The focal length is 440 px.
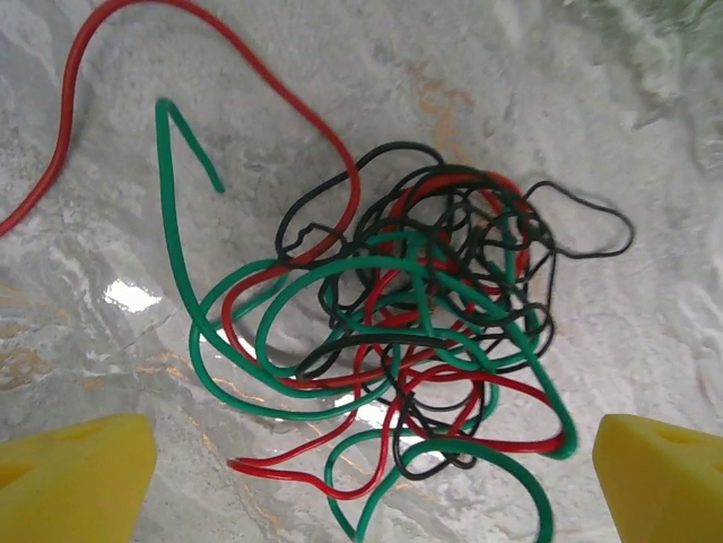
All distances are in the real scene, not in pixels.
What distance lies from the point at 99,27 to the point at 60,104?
2.7 centimetres

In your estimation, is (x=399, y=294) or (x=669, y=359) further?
(x=669, y=359)

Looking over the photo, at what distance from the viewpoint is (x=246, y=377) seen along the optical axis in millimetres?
169

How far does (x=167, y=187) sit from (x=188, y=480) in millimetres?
114

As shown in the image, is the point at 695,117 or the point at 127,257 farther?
the point at 695,117

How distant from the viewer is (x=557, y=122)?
170 millimetres

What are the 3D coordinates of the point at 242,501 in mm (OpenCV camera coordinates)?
(-51, 94, 179)

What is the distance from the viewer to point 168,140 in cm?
14.5

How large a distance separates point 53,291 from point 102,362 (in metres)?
0.03

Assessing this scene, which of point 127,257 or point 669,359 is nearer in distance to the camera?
point 127,257

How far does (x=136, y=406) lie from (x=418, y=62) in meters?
0.16

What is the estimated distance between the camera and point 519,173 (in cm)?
17.1

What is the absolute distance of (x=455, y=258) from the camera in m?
0.14

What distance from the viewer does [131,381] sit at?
16.2 centimetres

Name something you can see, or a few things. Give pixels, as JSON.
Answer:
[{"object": "red strand", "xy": [242, 50]}, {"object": "cables", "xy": [418, 328]}]

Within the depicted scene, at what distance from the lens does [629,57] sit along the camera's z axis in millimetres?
169

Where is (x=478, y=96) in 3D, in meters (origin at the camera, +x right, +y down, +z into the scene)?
(0.041, -0.065, 0.163)

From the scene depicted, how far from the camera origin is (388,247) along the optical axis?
153 mm
